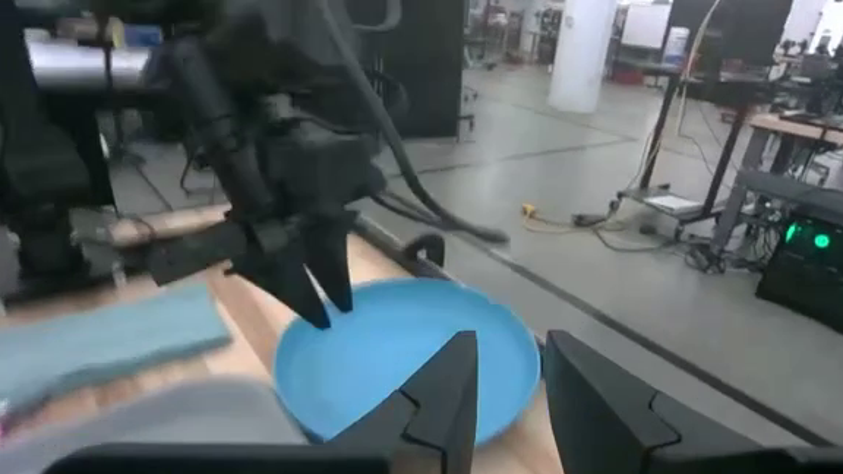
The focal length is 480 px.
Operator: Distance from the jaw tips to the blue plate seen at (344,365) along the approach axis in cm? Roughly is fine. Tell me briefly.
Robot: 32 centimetres more.
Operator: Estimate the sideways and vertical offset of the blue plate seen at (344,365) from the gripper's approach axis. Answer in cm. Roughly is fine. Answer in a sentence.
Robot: Shift 13 centimetres to the left and 20 centimetres down.
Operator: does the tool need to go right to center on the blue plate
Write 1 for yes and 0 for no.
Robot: 0
